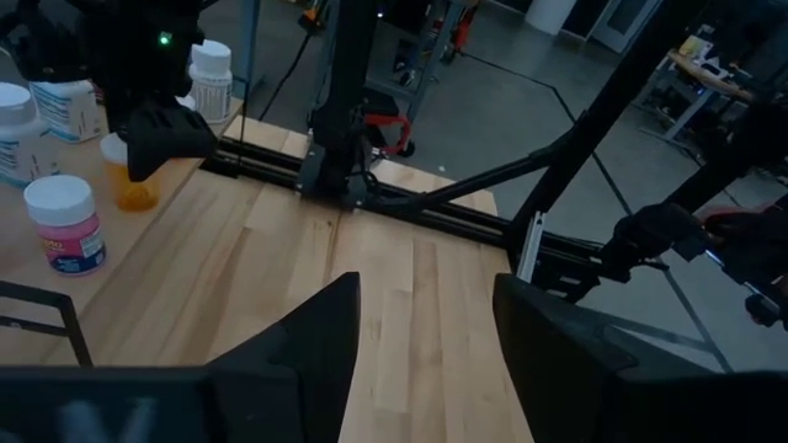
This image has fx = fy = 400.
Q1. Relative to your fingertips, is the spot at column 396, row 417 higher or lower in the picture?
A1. In the picture, the spot at column 396, row 417 appears lower than the fingertips.

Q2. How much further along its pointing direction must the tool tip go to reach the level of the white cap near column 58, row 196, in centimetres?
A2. Looks like 17.7 cm.

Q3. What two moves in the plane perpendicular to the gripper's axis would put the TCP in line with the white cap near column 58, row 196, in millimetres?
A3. The gripper should go 254 mm to the left and 22 mm down.

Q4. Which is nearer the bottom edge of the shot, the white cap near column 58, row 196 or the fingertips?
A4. The fingertips are closer to the bottom edge than the white cap near column 58, row 196.

